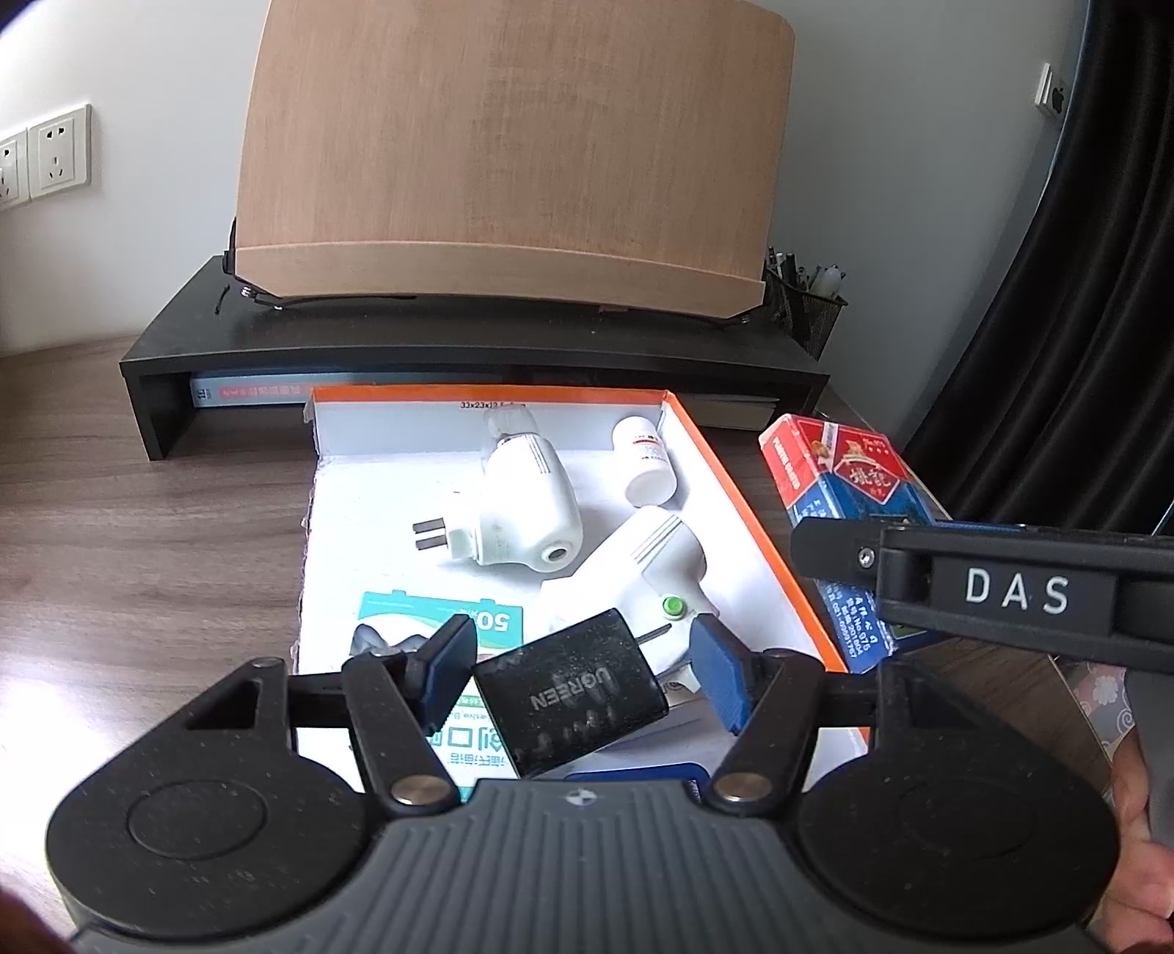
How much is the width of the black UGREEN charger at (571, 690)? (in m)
0.039m
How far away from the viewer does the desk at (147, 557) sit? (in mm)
230mm
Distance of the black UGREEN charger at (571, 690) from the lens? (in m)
0.123m
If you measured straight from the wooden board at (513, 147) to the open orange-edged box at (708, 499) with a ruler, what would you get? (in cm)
25.8cm
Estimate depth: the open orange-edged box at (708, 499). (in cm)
31.2cm
